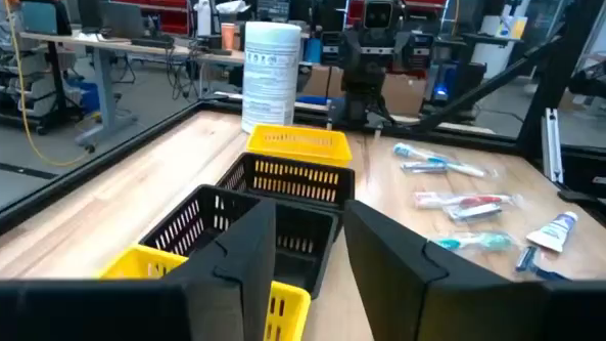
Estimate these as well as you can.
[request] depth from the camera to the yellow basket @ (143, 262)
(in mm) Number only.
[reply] 267
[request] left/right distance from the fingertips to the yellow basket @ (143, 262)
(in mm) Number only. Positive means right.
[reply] -122
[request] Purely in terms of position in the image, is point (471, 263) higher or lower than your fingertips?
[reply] lower
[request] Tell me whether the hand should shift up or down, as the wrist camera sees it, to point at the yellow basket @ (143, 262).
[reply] down
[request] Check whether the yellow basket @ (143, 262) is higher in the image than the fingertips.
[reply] no
